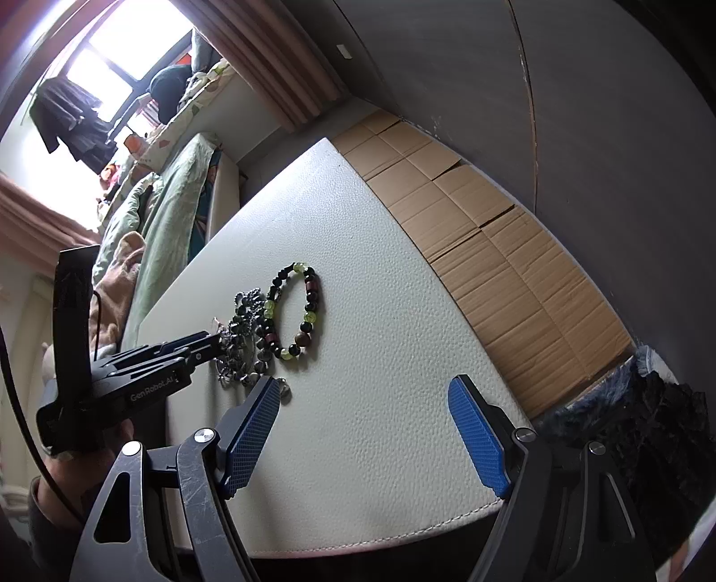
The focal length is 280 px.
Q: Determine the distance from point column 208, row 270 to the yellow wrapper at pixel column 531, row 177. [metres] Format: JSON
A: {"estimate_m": null}
